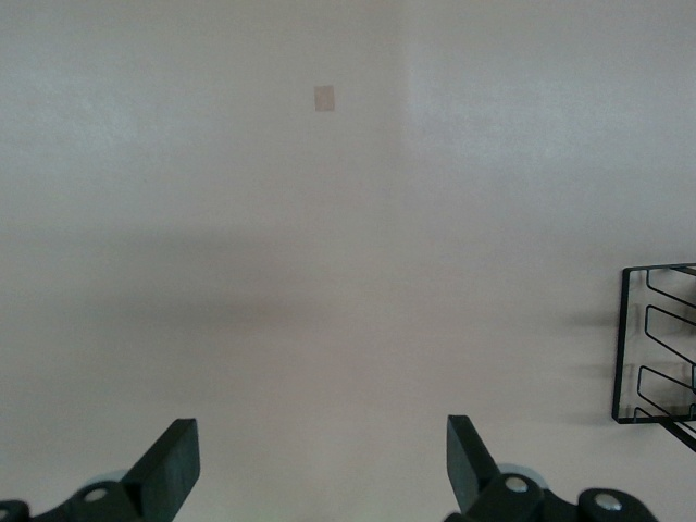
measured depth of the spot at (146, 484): 11.4 cm.
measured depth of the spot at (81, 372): 59.8 cm.
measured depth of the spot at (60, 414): 61.2 cm.
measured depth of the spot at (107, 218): 55.1 cm.
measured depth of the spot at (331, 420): 60.7 cm.
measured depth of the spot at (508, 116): 51.8 cm.
